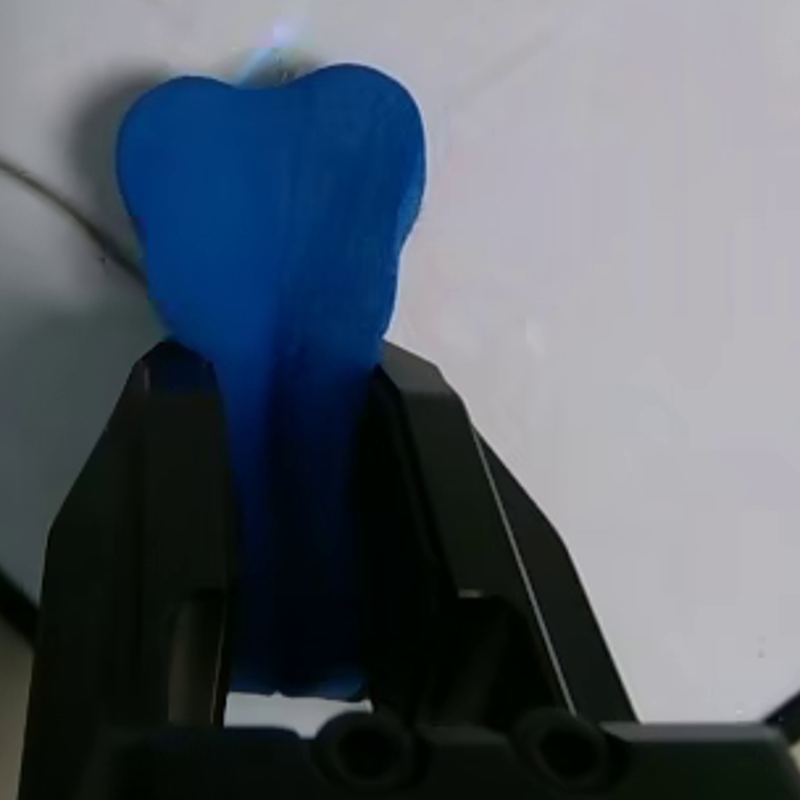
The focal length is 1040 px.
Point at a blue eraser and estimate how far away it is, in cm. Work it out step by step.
Pixel: (269, 201)
Edges: (269, 88), (269, 690)
Span in pixels = 690 - 88 = 602 px
Physical span ≈ 6.9 cm
Depth = focal length · physical span / span in pixels = 1040 · 6.9 / 602 = 11.9 cm
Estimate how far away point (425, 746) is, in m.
0.065
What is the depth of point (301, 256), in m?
0.121
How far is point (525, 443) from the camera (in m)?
0.155
